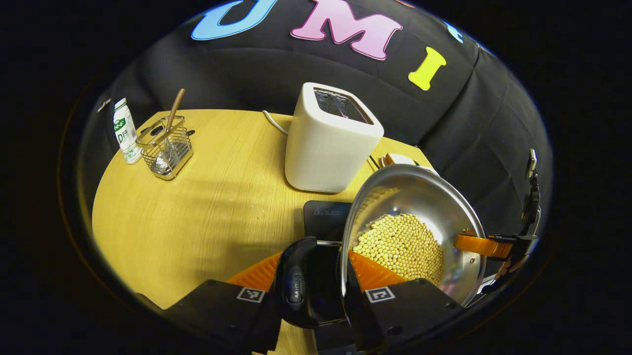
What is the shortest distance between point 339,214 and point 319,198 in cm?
8.0

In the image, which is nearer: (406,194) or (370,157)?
(406,194)

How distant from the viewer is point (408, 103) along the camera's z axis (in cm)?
56.4

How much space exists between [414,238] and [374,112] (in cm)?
61.0

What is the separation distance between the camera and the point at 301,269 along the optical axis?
0.093 metres

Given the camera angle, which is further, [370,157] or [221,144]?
[370,157]

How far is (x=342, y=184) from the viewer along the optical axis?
0.287 m

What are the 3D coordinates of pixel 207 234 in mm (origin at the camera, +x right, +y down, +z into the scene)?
(-164, 93, 186)

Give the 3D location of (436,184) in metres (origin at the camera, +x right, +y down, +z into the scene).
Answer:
(0.198, 0.006, 0.204)

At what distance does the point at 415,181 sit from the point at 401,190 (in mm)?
29

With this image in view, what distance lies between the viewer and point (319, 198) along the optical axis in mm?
295

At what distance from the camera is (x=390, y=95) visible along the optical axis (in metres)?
0.529

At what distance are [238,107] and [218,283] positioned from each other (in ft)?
2.025

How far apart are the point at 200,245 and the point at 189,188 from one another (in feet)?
0.410

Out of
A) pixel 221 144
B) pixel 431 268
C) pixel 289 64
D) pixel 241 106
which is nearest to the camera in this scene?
pixel 431 268

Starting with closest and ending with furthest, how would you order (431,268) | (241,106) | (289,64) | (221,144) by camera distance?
(431,268)
(221,144)
(289,64)
(241,106)

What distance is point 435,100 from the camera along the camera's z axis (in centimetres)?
54.3

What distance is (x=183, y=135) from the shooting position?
8.53 inches

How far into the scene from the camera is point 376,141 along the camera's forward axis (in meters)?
0.215

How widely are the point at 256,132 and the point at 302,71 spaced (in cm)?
30.8

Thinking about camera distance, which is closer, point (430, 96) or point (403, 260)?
point (403, 260)

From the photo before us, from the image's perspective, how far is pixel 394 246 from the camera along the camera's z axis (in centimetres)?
17.2

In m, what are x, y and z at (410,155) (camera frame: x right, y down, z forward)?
(0.390, -0.118, 0.558)
